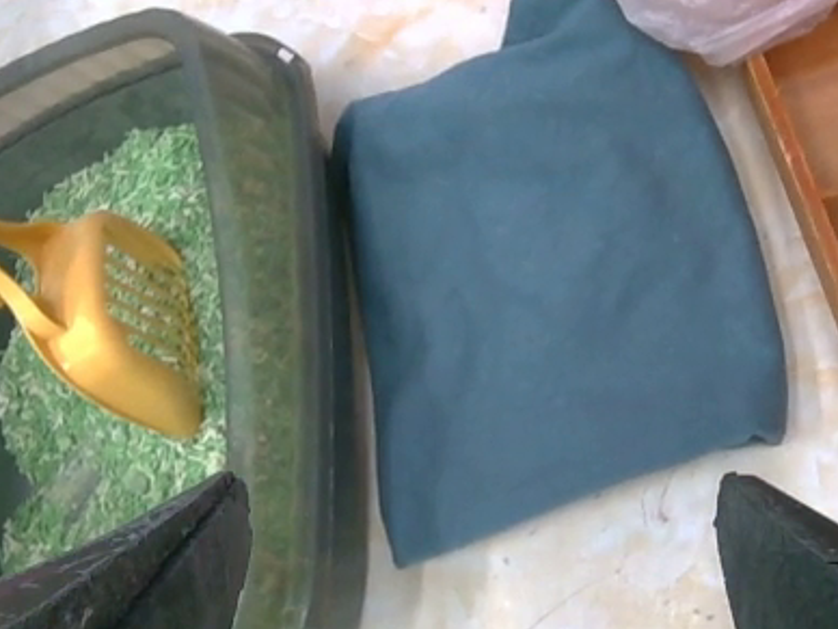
Question: will need to grip the cloth near (575,338), how wide is it
Use inches. Round it.
Answer: 7 inches

Question: In terms of distance to the camera, which is greater: the yellow scoop or the green litter?
Answer: the green litter

Question: Please report the distance between the lens and the cloth near (575,338). Use inches. Round it.
Answer: 14 inches

